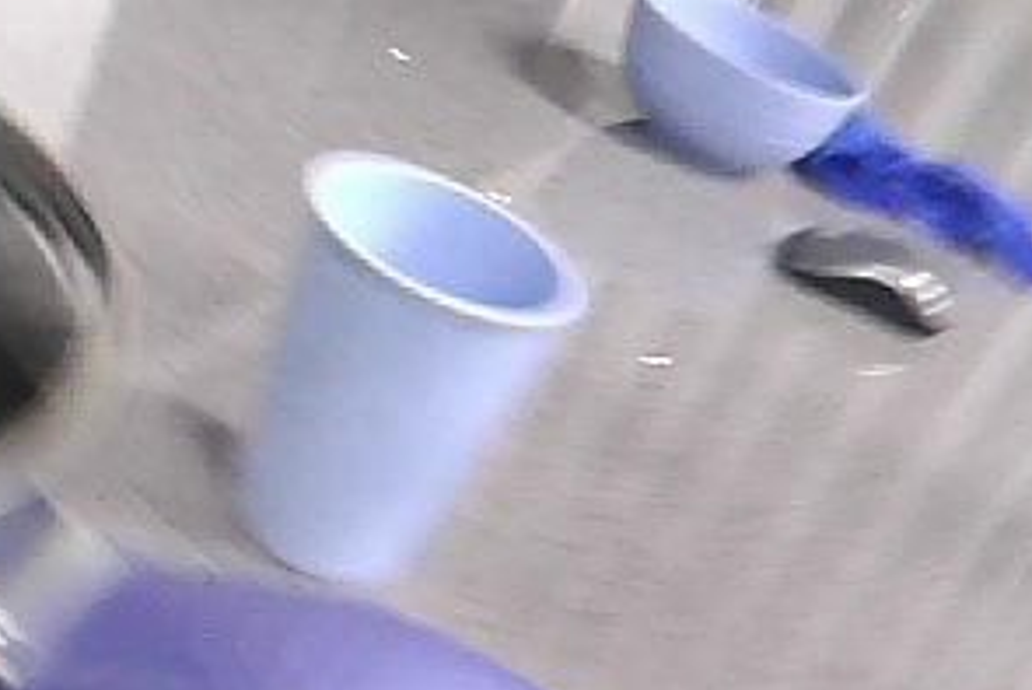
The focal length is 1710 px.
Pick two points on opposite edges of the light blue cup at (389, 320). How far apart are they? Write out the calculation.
True size ≈ 12.2 cm
Edges: (249, 524), (478, 192)
Size in the image = √((478 − 249)² + (524 − 192)²) = 403 px
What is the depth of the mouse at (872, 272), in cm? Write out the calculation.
True size ≈ 9.3 cm
Edges: (790, 235), (953, 309)
Size in the image = √((953 − 790)² + (309 − 235)²) = 179 px
Depth = focal length × true size ÷ size in the image = 1710 × 9.3 ÷ 179 = 88.8 cm
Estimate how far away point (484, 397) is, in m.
0.482
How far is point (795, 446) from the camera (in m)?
0.730
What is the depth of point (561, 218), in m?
0.833
